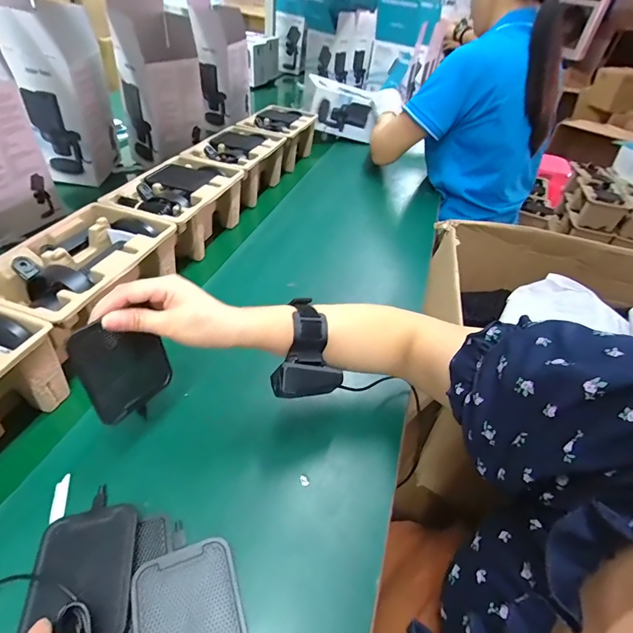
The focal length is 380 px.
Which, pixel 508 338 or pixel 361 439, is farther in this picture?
pixel 361 439

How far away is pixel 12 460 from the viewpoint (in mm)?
391

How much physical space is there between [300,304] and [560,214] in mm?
1675

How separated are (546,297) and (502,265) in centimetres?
11.9

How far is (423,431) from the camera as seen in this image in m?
0.507

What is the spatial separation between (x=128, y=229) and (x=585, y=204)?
5.004 ft

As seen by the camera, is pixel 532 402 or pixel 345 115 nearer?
pixel 532 402

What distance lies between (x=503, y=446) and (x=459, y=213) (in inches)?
31.30

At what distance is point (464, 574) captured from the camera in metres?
0.271

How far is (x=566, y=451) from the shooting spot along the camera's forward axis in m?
0.215

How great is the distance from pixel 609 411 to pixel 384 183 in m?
0.876

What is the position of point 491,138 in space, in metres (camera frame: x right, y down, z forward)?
(0.395, -0.400, 0.846)

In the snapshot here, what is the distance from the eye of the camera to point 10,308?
1.281 feet

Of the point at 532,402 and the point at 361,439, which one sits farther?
the point at 361,439

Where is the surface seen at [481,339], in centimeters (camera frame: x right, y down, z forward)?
(13.4, 1.8, 30.6)

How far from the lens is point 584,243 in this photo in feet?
2.358

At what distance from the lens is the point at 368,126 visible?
1.162m

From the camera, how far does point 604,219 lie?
52.59 inches

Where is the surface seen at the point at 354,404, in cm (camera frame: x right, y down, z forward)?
(4.7, 10.9, 46.9)

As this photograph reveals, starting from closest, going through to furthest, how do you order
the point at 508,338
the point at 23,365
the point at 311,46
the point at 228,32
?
the point at 508,338
the point at 23,365
the point at 228,32
the point at 311,46

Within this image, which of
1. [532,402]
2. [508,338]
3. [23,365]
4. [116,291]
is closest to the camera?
[532,402]

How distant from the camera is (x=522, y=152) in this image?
2.973 feet

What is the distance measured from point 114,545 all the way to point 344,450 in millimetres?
242
